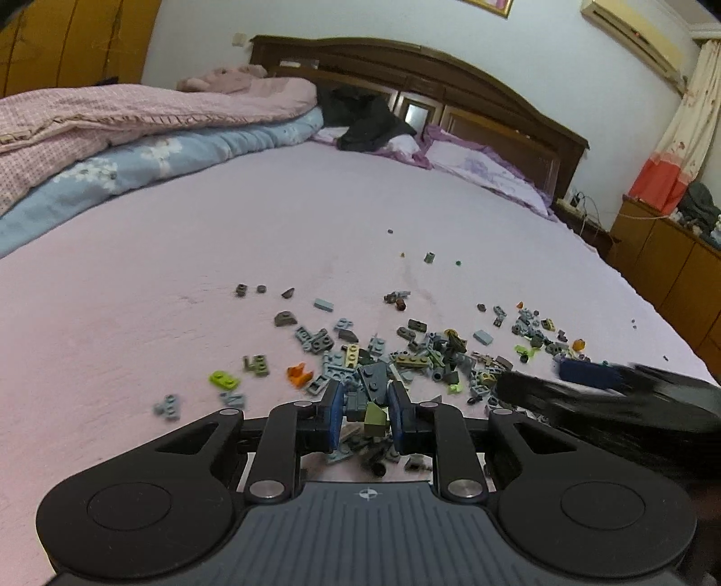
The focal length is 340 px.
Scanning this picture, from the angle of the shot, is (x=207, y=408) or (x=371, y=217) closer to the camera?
(x=207, y=408)

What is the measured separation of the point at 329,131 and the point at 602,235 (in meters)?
1.542

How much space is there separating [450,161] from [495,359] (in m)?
1.455

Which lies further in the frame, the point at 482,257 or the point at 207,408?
the point at 482,257

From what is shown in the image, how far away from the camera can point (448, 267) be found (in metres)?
0.418

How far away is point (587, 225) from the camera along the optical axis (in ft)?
5.022

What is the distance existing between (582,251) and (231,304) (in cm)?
113.1

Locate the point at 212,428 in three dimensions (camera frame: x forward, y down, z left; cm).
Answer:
(8.4, 3.4, 4.5)

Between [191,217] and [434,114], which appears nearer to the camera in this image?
[191,217]

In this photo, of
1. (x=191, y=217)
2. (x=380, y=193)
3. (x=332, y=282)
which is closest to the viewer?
(x=332, y=282)

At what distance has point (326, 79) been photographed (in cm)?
153.0

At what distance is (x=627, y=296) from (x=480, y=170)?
3.422 ft

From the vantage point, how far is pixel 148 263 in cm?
25.4

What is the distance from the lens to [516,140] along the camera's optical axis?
1.605 m

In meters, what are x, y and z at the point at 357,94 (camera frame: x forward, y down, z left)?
(1.401, -1.044, 0.057)

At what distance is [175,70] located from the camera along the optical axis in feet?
5.039

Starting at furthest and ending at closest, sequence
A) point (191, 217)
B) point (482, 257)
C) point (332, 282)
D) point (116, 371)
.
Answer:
1. point (482, 257)
2. point (191, 217)
3. point (332, 282)
4. point (116, 371)

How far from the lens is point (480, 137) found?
161.1 cm

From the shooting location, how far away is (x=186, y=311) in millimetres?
219

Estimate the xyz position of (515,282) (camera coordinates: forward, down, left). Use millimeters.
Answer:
(451, -38, -210)

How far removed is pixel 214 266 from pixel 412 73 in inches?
71.47

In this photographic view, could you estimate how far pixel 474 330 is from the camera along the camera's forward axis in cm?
30.5

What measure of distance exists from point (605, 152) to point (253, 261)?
232.0cm
